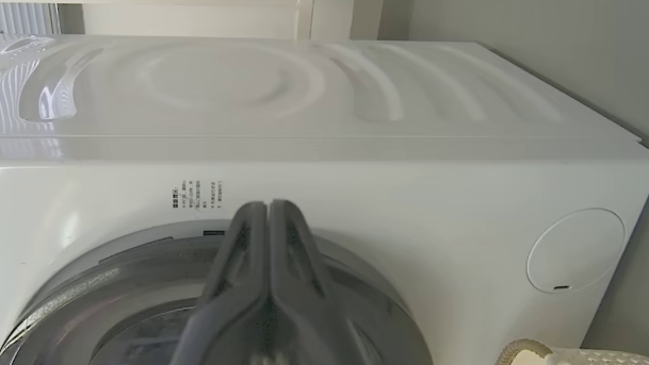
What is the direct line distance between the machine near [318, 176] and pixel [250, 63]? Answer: 9.2 inches
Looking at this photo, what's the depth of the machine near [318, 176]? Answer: 18.1 inches
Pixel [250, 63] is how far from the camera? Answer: 24.6 inches
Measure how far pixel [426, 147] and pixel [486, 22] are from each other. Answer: 19.8 inches
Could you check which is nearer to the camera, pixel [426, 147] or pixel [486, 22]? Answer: pixel [426, 147]
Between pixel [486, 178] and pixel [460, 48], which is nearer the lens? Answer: pixel [486, 178]
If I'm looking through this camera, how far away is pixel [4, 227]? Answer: 17.2 inches
